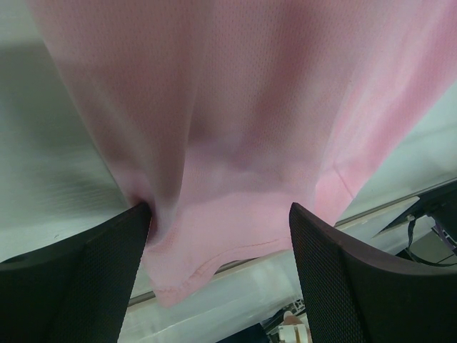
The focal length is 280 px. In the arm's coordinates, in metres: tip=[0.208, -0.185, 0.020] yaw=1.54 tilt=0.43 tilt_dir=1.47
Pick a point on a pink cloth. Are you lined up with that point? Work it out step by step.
Pink cloth: at (235, 178)
Where the gripper would land: (211, 193)
Gap right in the picture ≈ 0.015 m
Gap up in the picture ≈ 0.006 m
Picture right, in the arm's axes = (cos(yaw), sin(yaw)) = (cos(1.54), sin(1.54)) = (0.031, 1.000)
Picture up, in the arm's axes = (-sin(yaw), cos(yaw)) = (-1.000, 0.031)
Move = gap right * picture right + gap up * picture up = 0.015 * (0.031, 1.000) + 0.006 * (-1.000, 0.031) = (-0.006, 0.015) m
Goal = tip + move = (0.208, -0.185) + (-0.006, 0.015) = (0.202, -0.170) m
Length of the move = sqrt((-0.006)^2 + 0.015^2) = 0.016 m
Lined up (within 0.02 m)? 0.016 < 0.02, so yes
